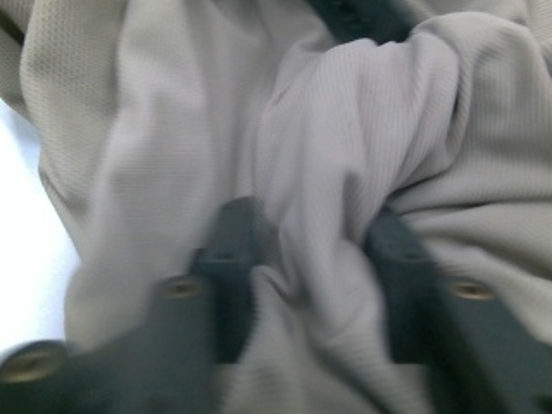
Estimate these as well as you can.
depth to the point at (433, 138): 104 mm
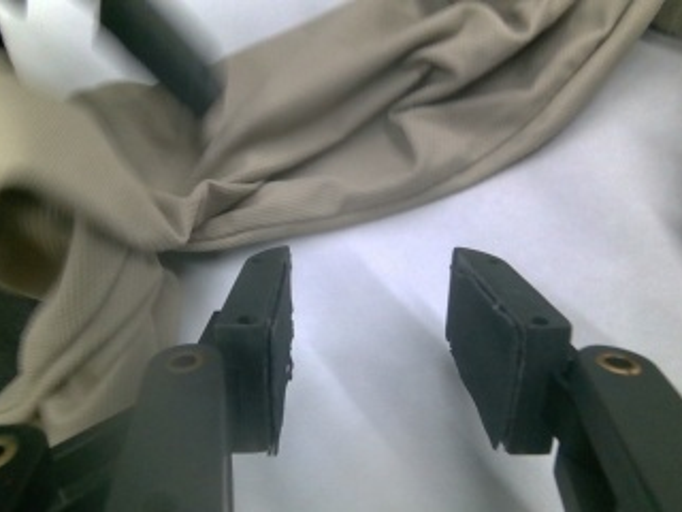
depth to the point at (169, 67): 122 mm
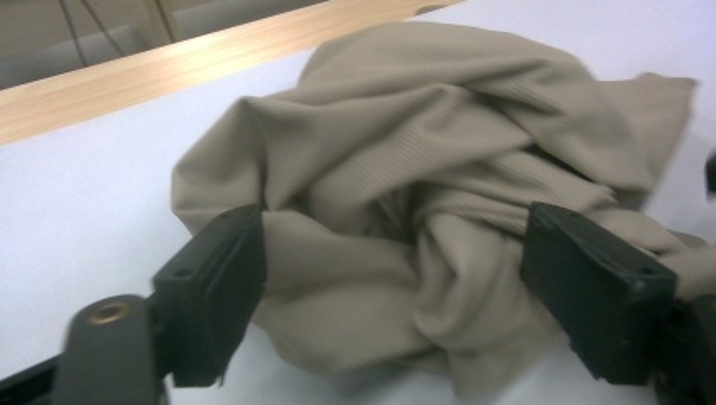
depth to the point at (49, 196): 178 mm
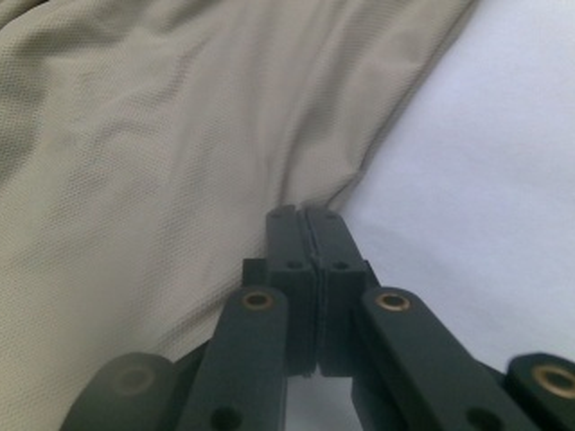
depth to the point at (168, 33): 163 mm
